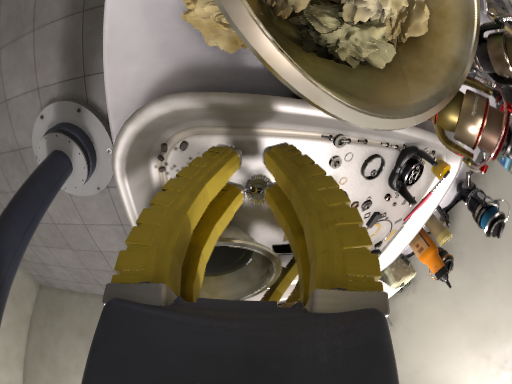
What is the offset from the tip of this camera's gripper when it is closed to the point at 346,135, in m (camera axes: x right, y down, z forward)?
(0.084, -0.039, 0.027)

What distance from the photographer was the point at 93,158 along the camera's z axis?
2.483ft

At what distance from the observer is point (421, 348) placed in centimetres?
34.6

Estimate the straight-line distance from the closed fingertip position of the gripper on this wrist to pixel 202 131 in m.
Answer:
0.050

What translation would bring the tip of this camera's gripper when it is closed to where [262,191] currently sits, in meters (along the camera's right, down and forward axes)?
(0.007, 0.012, 0.029)

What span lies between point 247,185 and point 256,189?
2.0 cm

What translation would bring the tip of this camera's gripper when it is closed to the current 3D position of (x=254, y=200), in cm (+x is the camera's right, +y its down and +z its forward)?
(0.0, 1.9, 3.1)

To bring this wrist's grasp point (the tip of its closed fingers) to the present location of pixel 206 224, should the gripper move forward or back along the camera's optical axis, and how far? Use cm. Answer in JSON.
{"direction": "back", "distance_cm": 2.4}

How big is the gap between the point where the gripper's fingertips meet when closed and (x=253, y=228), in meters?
0.095

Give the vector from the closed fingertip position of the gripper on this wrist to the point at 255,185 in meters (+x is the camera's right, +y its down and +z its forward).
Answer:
(0.001, 0.007, 0.017)

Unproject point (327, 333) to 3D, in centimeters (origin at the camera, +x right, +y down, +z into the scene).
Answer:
(1.8, 3.6, 4.3)

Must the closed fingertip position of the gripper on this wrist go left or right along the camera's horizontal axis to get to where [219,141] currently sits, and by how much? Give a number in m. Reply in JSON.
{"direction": "left", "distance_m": 0.026}

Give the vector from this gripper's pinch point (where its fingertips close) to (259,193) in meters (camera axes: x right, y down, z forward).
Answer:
(0.005, 0.013, 0.029)

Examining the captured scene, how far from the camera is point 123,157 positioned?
0.119 metres

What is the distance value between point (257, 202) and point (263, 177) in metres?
0.022

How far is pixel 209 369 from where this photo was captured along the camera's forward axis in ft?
0.120

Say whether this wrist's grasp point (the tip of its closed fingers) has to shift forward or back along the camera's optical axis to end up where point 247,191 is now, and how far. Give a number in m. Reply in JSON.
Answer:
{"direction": "forward", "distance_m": 0.033}

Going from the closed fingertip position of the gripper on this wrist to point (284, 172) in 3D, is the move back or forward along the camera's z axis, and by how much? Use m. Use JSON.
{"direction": "back", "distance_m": 0.037}

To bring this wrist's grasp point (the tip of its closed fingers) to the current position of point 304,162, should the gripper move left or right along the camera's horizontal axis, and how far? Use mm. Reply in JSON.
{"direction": "right", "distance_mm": 28}

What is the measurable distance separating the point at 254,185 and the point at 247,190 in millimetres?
18
